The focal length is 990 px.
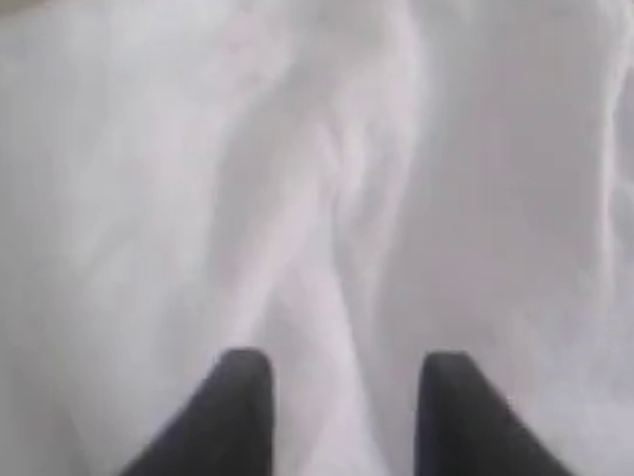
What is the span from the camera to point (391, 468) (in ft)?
0.796

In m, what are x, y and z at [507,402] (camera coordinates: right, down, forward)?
(0.019, 0.016, 0.097)

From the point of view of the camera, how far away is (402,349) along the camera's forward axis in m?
0.254

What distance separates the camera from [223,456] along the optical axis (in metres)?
0.105

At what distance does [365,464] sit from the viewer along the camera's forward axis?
0.239m

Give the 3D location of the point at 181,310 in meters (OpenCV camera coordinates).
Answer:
(-0.028, 0.015, 0.212)

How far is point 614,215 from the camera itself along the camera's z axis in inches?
12.47

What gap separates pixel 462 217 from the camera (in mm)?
280

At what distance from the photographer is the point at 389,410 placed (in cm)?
24.7

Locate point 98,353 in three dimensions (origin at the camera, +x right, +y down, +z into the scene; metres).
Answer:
(-0.042, 0.022, 0.196)

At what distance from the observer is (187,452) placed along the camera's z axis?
0.097 meters

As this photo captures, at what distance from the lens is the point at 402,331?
25.6 centimetres
